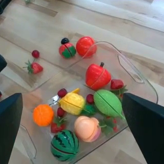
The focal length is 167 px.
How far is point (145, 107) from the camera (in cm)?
8.7
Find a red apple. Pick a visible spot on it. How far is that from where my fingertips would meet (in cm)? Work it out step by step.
Where the fingertips would meet: at (77, 100), depth: about 10.9 cm
Red apple: at (98, 76), depth: about 38.0 cm
Forward = object depth - fingertip depth = 38.0 - 10.9 = 27.1 cm
Right of the fingertips: about 7.3 cm
Down from the fingertips: about -0.8 cm
Straight-line distance = sqrt(forward^2 + right^2 + down^2) = sqrt(27.1^2 + 7.3^2 + (-0.8)^2) = 28.1 cm
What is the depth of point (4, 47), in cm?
54.0
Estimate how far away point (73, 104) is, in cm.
37.5
